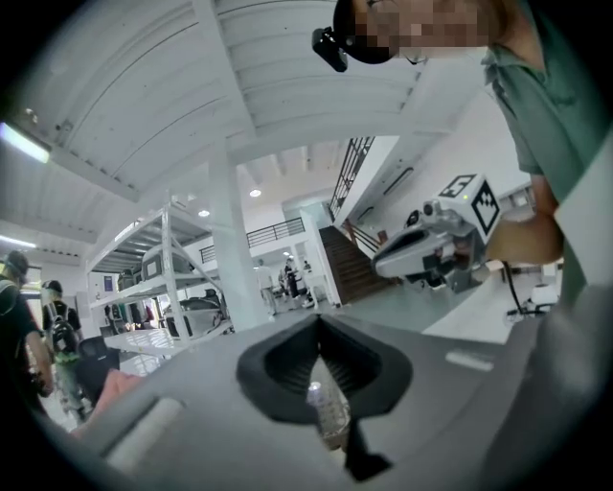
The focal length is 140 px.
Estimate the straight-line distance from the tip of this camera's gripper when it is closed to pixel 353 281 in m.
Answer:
3.73

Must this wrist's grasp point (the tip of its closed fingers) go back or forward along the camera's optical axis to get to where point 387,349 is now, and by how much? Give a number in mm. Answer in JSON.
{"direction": "back", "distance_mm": 53}

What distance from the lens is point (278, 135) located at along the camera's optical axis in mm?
1308

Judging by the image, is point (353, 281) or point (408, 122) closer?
point (408, 122)

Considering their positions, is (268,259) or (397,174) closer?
(397,174)

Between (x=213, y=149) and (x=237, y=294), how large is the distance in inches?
62.76

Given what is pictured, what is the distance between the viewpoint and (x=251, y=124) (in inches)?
44.35

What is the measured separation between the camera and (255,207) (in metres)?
6.57

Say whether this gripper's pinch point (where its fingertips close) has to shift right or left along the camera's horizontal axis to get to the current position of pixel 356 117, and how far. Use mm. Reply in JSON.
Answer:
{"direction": "right", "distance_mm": 518}

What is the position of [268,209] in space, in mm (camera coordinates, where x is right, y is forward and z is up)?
(-2141, 6648, 1620)

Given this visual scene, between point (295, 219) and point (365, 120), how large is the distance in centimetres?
563.7

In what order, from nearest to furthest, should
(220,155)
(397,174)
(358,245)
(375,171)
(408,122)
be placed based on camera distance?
(220,155) < (408,122) < (375,171) < (397,174) < (358,245)

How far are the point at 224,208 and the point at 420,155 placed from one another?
3.89m

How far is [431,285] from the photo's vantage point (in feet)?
6.67

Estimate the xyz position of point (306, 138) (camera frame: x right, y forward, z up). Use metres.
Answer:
(-0.074, 1.453, 1.211)

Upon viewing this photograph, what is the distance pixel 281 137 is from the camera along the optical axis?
1340 mm

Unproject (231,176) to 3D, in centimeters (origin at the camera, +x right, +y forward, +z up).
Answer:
(-83.5, 127.8, 67.6)

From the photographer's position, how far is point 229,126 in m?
1.17

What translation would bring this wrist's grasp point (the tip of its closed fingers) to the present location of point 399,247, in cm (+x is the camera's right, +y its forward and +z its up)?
(12.3, 8.9, 4.6)

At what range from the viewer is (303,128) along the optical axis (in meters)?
1.33

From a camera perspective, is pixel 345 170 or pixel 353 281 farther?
pixel 345 170

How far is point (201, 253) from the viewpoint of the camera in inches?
224.24

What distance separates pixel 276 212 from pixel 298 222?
1.16 m

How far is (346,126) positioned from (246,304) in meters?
2.08

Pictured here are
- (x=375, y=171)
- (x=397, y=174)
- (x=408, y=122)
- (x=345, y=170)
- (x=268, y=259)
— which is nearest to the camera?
(x=408, y=122)

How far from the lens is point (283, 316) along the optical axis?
11.142 feet

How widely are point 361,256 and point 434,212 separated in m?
4.45
